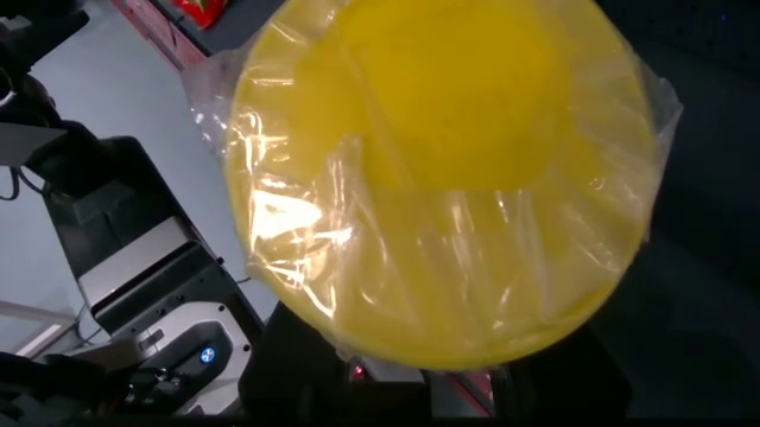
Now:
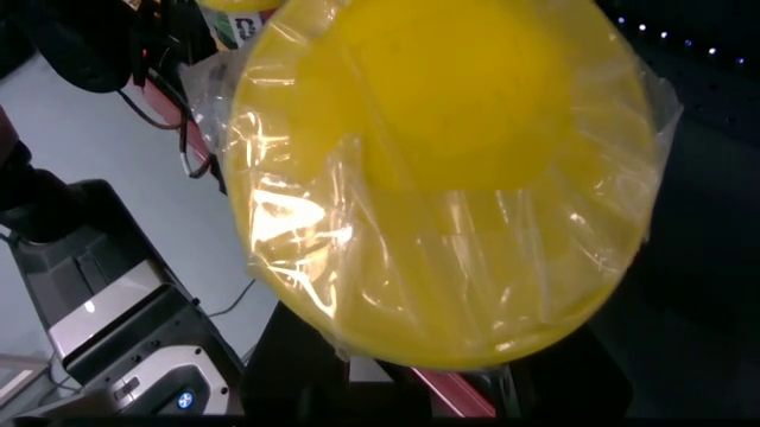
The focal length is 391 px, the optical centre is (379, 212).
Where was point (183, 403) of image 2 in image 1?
[205, 358]
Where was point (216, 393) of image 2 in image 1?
[239, 350]
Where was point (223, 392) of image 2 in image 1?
[246, 349]
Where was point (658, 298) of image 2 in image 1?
[715, 270]
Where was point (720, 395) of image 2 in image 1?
out of view
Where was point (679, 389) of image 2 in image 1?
[735, 365]
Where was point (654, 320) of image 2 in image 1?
[710, 293]
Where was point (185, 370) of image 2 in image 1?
[209, 326]
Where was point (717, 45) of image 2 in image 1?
out of view
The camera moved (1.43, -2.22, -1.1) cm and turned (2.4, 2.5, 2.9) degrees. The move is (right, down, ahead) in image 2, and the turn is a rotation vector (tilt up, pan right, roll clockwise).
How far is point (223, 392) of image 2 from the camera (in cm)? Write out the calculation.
Match in image 1: (246, 349)
Lens distortion: small
With the camera's turn undone = (246, 349) rotated by (-2.4, -2.5, -2.9) degrees = (232, 377)
Disparity in y = 377 − 392 = -15 px
Pixels from centre = 377 − 212 = 165 px
Depth = (focal length × move down − pixels from centre × move ahead) / disparity = (391 × (-2.22) − 165 × (-1.1)) / (-15) = (-868.02 − (-181.5)) / (-15) = -686.52 / (-15) = 45.8 cm
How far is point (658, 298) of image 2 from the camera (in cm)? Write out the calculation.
Match in image 1: (715, 270)
Lens distortion: small
With the camera's turn undone = (715, 270) rotated by (-2.4, -2.5, -2.9) degrees = (691, 268)
Disparity in x = 691 − 658 = 33 px
Pixels from centre = 691 − 379 = 312 px
Depth = (focal length × move right − pixels from centre × move ahead) / disparity = (391 × 1.43 − 312 × (-1.1)) / 33 = (559.13 − (-343.2)) / 33 = 902.33 / 33 = 27.3 cm
